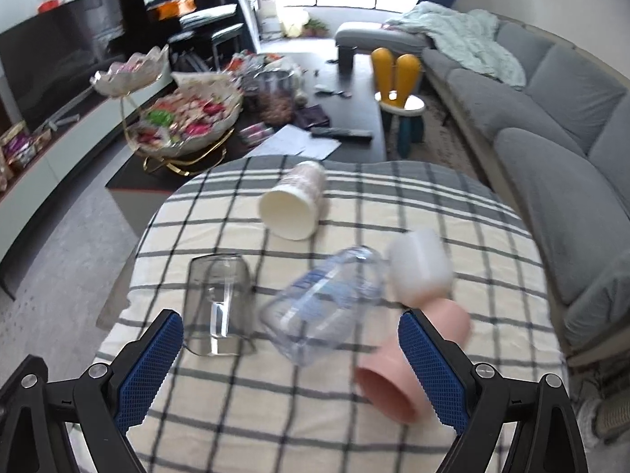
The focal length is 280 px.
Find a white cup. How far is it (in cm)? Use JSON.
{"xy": [289, 210], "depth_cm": 31.9}
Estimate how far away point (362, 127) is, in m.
0.69
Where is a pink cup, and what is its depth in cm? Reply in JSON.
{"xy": [380, 370], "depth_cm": 18.3}
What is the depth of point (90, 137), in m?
1.25
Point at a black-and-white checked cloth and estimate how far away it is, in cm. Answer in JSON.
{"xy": [254, 433], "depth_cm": 20.7}
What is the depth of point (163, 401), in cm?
22.4
